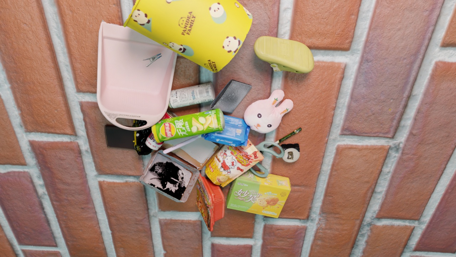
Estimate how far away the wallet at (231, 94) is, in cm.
102.5
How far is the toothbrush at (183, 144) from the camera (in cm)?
109.6
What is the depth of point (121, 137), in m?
1.143
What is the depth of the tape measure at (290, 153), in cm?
115.1
